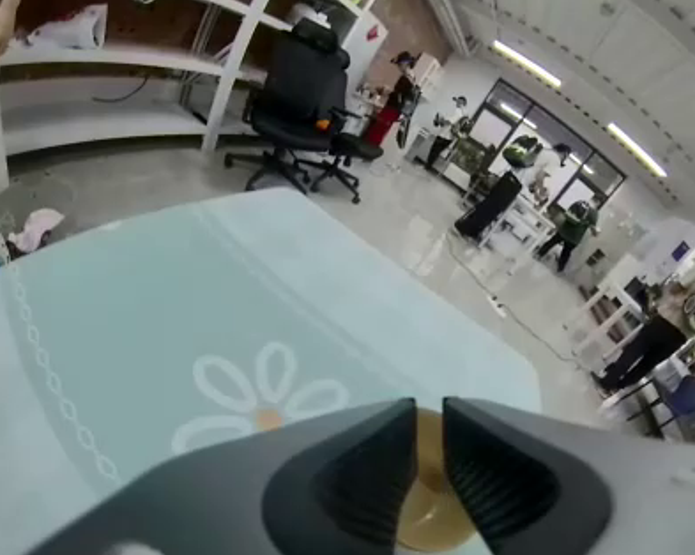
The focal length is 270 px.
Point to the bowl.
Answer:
(428, 501)

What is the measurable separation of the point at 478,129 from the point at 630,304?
416.6 centimetres

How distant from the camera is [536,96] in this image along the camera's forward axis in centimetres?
339.7

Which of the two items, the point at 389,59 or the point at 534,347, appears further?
the point at 389,59

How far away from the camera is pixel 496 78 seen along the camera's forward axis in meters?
3.66

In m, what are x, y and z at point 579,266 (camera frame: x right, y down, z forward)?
(4.495, -0.216, 3.938)

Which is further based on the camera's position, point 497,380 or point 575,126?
point 575,126

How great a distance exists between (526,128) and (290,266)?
214.53 inches

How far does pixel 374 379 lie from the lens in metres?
0.29

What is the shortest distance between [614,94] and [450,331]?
14.110ft

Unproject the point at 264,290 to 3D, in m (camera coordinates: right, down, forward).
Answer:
(-0.101, 0.016, 0.330)

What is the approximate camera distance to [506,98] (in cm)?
371.6

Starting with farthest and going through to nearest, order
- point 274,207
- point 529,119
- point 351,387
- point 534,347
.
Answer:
point 529,119 > point 534,347 > point 274,207 > point 351,387

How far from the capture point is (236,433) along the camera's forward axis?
20.6 centimetres

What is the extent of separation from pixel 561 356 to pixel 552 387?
0.56 metres

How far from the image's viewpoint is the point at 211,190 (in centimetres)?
155.6

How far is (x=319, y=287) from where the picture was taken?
37.2cm

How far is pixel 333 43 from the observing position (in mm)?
1564
